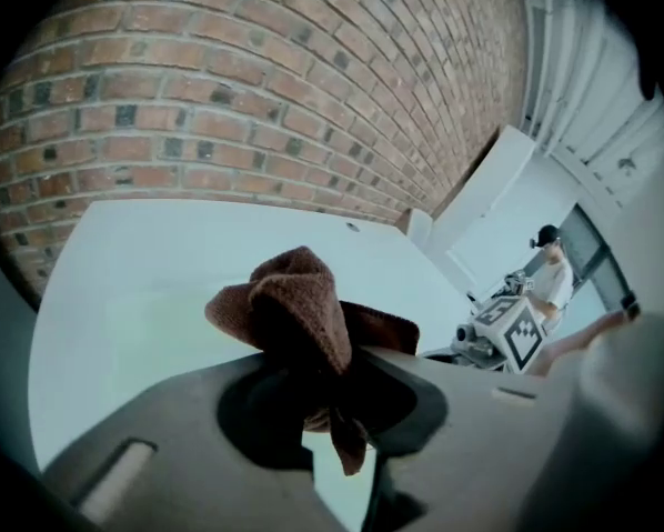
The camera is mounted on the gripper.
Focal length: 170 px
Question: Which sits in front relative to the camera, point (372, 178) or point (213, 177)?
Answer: Point (213, 177)

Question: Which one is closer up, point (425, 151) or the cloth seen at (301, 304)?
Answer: The cloth seen at (301, 304)

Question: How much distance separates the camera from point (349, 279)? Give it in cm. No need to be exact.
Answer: Approx. 39 centimetres

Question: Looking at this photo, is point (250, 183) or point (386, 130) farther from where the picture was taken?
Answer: Point (386, 130)

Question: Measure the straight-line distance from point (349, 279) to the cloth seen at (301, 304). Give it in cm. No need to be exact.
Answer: Approx. 33 centimetres

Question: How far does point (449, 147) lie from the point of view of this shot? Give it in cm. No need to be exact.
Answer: Approx. 67 centimetres

